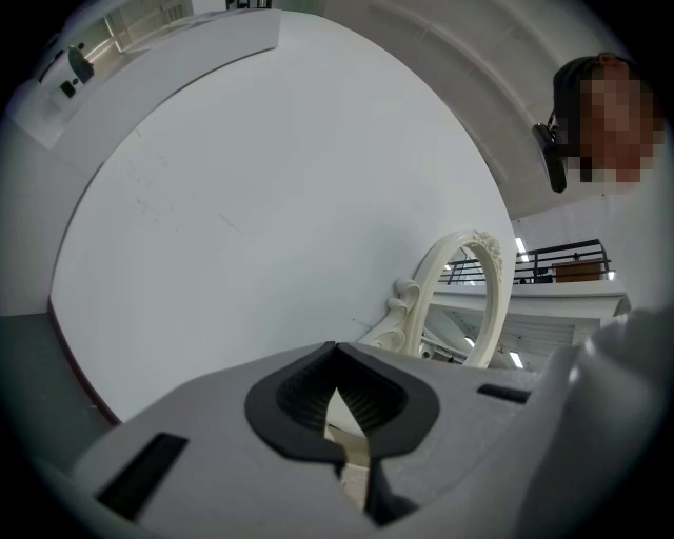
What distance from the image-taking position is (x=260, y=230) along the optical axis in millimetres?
349

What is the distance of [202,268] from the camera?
30.6 cm

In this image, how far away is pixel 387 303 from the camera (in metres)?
0.42

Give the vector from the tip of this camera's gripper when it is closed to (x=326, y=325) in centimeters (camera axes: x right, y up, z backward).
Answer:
(-3.1, -9.0, -26.3)

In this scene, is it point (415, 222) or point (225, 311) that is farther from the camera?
point (415, 222)

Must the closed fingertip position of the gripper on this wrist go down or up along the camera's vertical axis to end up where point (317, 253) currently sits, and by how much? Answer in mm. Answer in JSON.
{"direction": "up", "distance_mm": 88}

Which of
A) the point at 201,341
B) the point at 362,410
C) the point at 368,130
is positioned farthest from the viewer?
the point at 368,130

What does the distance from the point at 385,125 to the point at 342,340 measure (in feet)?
2.52

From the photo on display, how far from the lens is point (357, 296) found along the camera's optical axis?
0.40 meters

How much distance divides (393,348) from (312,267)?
299mm

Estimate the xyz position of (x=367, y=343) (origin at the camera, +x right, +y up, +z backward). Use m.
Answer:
(0.074, -0.186, -0.360)

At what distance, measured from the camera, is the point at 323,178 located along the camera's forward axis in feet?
1.31

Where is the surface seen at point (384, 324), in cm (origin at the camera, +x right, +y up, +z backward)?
(12.6, -15.0, -38.9)

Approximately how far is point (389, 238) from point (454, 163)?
597 millimetres

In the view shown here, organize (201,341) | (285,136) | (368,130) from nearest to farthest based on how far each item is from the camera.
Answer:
(201,341), (285,136), (368,130)

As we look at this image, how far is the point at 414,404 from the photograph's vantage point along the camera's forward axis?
0.04m

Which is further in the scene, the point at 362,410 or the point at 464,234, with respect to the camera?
the point at 464,234

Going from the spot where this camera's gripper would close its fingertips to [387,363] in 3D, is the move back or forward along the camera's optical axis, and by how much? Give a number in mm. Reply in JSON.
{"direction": "back", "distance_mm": 34}

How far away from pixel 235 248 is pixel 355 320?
34.1 cm

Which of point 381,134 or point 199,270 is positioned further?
point 381,134

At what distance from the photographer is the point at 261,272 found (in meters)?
0.34

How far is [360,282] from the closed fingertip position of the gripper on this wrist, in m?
0.30

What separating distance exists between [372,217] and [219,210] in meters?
0.40

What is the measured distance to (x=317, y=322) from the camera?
0.37 meters

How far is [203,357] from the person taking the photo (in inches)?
11.19

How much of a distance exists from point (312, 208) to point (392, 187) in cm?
26.7

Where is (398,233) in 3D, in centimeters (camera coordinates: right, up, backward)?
(18.4, 10.2, -44.6)
